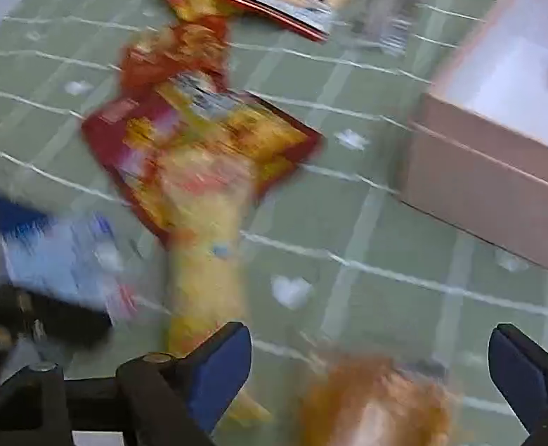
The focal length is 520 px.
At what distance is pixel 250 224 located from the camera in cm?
25.6

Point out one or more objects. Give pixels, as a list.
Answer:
- clear wrapper (374, 417)

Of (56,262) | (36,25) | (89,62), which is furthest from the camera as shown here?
(36,25)

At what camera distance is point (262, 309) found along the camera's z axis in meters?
0.227

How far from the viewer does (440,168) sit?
0.227 m

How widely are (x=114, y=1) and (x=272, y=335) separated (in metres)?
0.342

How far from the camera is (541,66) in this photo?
325mm

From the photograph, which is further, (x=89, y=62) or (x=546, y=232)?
(x=89, y=62)

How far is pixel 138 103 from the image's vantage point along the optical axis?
12.07 inches

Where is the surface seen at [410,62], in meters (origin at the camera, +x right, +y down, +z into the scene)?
(0.090, -0.109, 0.332)

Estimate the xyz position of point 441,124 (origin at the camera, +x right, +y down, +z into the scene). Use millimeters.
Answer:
(71, -42, 213)

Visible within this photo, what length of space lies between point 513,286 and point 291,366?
0.108 metres

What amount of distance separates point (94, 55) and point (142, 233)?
7.16 inches

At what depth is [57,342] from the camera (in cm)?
18.8

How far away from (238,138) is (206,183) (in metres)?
0.043

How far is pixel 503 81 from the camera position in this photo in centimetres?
31.4

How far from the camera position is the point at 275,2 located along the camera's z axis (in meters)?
0.354

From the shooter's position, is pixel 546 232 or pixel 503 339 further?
pixel 546 232
